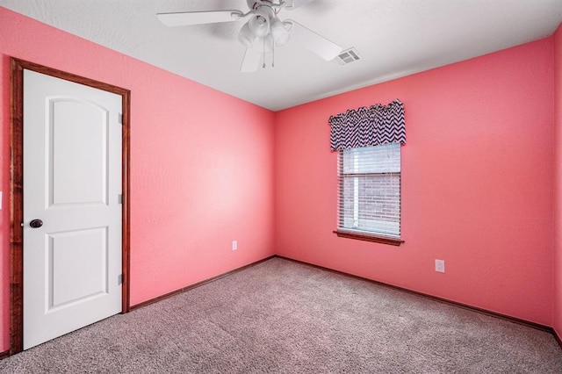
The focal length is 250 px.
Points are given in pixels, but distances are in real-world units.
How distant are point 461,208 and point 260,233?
2644 mm

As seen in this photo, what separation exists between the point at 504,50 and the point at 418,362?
2.74m

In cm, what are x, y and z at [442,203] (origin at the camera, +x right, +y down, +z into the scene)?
(169, 17, 260)

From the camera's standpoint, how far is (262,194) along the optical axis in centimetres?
400

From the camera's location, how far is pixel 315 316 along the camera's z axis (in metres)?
2.32

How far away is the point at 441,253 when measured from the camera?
2611 millimetres

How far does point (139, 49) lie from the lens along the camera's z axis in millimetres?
2295

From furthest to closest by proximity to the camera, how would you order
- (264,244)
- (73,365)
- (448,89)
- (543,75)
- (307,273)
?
(264,244) → (307,273) → (448,89) → (543,75) → (73,365)

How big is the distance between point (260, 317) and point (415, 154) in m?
2.37

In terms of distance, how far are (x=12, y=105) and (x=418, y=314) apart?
3748 millimetres

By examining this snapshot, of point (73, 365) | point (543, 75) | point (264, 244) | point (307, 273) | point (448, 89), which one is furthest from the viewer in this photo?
point (264, 244)

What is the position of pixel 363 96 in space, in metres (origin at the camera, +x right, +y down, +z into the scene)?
(1.05, -1.16, 3.17)

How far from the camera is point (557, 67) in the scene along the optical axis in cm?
199

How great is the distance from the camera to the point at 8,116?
179cm

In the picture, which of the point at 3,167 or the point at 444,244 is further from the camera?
the point at 444,244

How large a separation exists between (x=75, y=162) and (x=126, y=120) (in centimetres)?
59

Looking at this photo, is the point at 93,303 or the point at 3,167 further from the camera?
the point at 93,303

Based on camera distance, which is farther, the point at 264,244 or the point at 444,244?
the point at 264,244

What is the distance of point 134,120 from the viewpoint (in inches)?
97.5

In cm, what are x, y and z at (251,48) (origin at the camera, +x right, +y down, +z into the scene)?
(-21, -99, 178)

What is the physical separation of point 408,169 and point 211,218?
2474 mm

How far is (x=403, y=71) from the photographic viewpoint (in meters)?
2.73

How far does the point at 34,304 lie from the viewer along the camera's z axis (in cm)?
190
